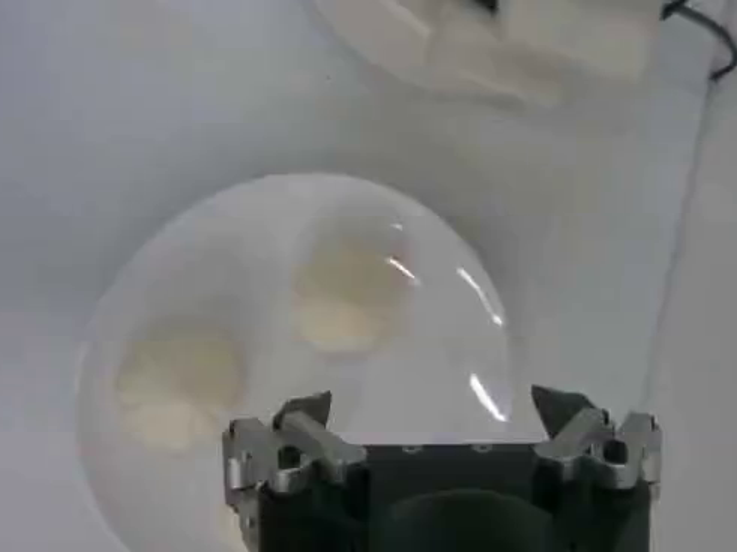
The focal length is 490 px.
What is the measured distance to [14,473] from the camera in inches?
12.96

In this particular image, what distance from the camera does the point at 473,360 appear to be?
406 millimetres

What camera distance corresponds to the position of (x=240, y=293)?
35.9cm

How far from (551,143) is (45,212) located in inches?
15.44

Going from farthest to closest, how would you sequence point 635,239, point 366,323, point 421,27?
point 635,239
point 366,323
point 421,27

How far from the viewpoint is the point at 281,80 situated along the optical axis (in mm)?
367

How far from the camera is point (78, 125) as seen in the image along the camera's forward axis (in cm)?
33.5

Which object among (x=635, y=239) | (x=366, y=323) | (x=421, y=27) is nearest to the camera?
(x=421, y=27)

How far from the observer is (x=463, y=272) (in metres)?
0.391

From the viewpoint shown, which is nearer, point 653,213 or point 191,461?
point 191,461

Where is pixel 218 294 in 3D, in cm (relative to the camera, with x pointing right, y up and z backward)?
(-10.4, -1.3, -35.4)

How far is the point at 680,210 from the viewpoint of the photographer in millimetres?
471

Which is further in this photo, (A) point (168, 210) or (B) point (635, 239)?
(B) point (635, 239)

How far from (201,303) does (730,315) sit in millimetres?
499

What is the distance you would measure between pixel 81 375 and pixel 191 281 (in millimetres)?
91

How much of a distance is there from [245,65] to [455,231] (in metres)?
0.201

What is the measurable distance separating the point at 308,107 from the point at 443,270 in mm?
161

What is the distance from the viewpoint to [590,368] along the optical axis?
44.7 centimetres

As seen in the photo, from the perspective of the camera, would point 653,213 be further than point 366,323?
Yes

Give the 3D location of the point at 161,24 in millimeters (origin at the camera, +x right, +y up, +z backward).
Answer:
(-140, 171, -346)

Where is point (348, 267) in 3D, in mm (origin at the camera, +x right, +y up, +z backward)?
(-14, 6, -377)

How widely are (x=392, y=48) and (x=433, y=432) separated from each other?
298 mm

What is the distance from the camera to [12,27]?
325 mm
